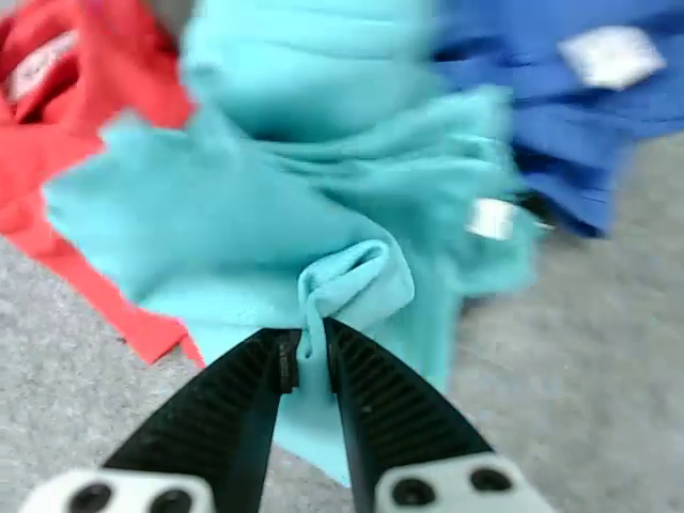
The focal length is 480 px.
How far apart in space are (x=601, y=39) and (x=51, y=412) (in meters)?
0.295

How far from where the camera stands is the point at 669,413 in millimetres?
242

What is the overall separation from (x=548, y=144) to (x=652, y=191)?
61 mm

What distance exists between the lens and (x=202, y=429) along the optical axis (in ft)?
0.293

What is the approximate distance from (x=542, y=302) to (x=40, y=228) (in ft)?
0.732

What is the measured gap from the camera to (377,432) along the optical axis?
90mm

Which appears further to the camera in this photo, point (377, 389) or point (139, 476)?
point (377, 389)

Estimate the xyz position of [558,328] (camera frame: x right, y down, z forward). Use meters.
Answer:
(0.108, 0.037, 0.230)

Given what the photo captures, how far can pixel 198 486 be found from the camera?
72 millimetres

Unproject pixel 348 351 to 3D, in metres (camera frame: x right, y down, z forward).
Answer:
(0.005, 0.024, 0.118)

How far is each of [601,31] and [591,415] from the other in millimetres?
177

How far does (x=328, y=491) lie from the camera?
10.05 inches

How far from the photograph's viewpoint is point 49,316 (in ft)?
0.744

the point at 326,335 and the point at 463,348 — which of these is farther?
the point at 463,348

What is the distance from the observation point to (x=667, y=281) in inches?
8.82

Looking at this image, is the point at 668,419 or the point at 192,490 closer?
the point at 192,490

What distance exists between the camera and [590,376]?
0.237 metres

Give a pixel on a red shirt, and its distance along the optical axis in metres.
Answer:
[64,75], 0.194 metres
